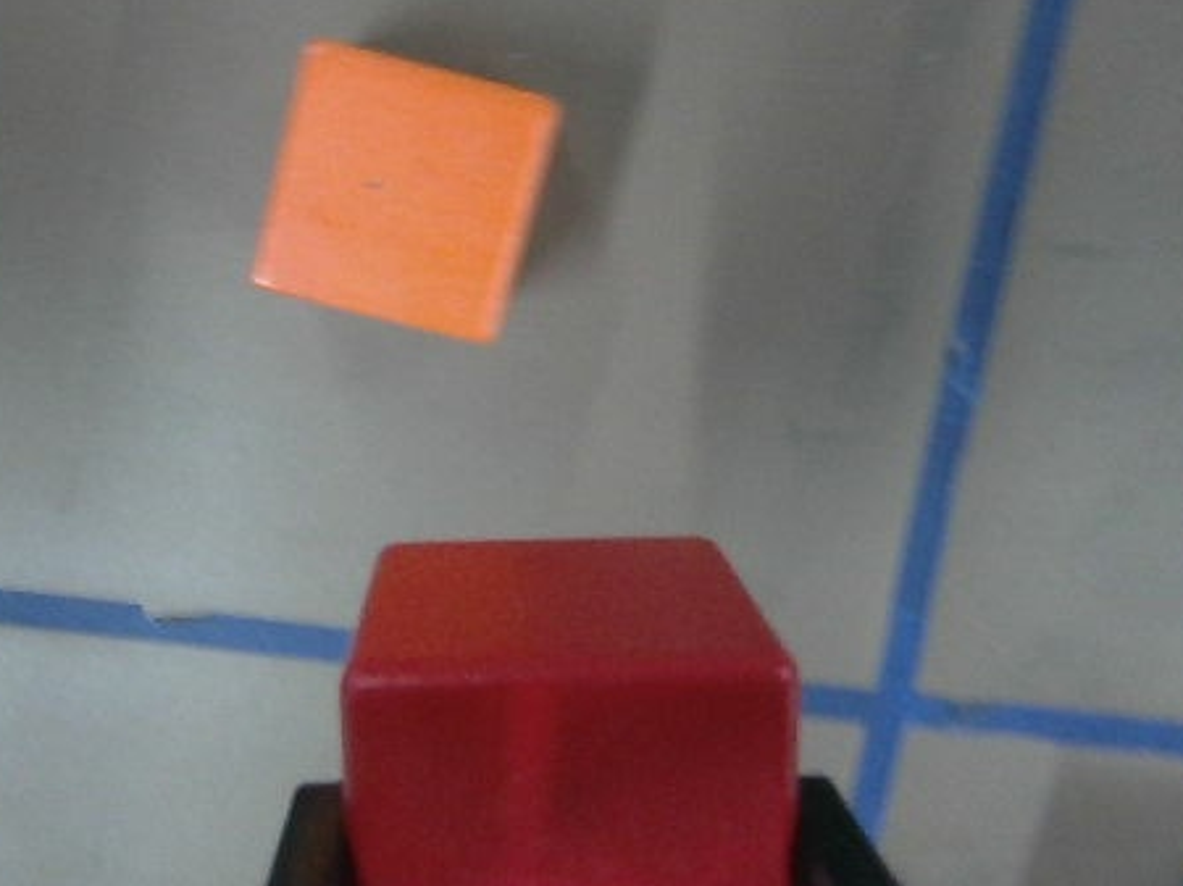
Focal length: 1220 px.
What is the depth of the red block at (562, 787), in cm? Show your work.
Actual size ≈ 4.9 cm
Endpoints: (345, 787), (795, 787)
Apparent size = 795 - 345 = 450 px
Depth = focal length × actual size / apparent size = 1220 × 4.9 / 450 = 13.3 cm
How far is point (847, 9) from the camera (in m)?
0.271
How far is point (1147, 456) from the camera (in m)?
0.292
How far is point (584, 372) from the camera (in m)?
0.291
